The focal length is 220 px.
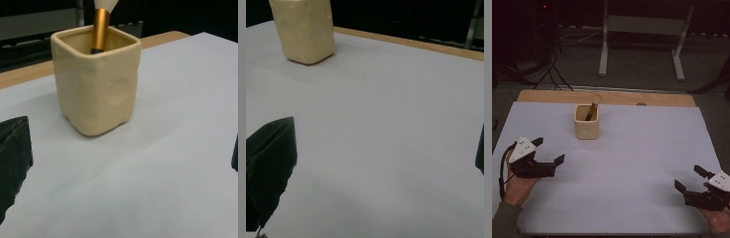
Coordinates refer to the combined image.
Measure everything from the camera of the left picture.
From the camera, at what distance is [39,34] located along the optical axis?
165.7 centimetres

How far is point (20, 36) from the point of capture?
1.57 meters

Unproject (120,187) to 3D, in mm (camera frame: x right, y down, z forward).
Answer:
(1, 71, 223)

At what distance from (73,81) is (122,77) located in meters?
0.05

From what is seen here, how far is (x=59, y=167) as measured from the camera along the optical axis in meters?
0.24

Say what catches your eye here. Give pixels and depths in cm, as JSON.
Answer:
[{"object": "shiny orange-gold metal ferrule", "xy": [100, 31], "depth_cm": 26.0}]

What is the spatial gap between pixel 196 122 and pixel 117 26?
2477 millimetres

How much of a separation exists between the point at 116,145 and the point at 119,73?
0.09 meters

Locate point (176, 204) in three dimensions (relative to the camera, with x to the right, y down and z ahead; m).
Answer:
(0.057, 0.085, 0.213)

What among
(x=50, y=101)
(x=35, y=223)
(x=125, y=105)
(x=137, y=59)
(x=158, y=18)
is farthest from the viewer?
(x=158, y=18)

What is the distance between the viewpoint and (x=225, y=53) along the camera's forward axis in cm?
51.5

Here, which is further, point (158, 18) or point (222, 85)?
point (158, 18)

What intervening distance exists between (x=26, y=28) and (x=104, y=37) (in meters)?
1.56

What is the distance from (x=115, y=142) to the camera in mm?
273

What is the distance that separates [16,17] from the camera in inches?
58.29

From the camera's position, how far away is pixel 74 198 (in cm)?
21.0

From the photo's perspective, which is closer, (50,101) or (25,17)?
(50,101)

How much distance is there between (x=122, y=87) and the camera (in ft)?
0.81
